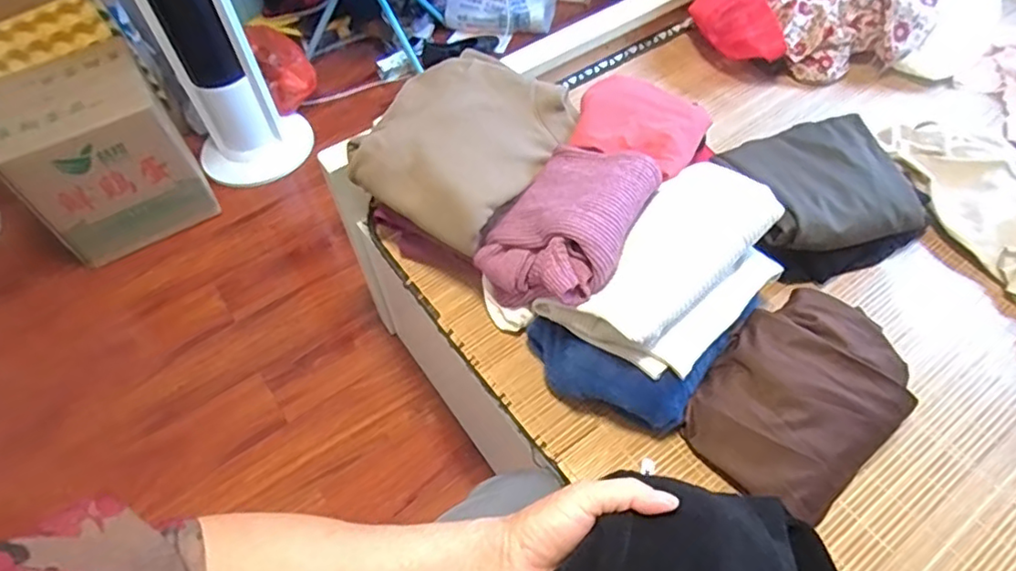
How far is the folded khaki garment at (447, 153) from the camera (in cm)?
84.4
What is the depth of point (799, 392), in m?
0.651
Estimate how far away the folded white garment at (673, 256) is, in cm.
72.5
